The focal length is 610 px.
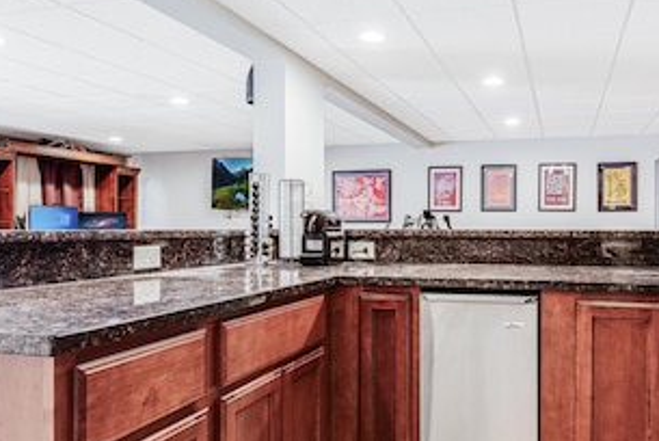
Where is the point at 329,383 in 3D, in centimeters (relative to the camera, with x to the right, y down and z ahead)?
(2, 57, 214)

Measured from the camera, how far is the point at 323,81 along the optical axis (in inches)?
184

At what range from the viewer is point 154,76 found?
5208 mm

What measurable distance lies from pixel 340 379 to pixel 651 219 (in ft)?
22.9

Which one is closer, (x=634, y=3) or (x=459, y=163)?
(x=634, y=3)

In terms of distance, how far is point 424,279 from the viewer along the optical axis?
204cm

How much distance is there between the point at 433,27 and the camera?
358cm

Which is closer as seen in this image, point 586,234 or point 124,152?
point 586,234

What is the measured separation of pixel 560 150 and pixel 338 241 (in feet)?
20.3

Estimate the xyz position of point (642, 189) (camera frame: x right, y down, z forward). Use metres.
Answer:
(4.28, -0.43, 7.66)

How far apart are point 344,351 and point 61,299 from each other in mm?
926

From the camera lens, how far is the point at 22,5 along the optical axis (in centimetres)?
366

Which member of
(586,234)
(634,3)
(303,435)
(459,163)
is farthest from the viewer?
(459,163)

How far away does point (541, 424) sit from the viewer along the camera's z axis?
188 cm

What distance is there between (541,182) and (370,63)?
461 cm

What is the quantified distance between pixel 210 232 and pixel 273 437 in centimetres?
109

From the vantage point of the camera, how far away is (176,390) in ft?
4.47

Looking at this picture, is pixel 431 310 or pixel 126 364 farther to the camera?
pixel 431 310

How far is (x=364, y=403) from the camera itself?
6.93ft

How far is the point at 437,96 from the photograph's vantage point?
546 cm

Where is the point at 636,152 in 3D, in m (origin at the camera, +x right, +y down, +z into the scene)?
(4.18, -0.93, 7.67)

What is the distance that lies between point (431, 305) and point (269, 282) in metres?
0.54

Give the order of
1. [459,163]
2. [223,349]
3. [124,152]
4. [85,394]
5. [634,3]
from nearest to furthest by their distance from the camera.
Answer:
[85,394]
[223,349]
[634,3]
[459,163]
[124,152]
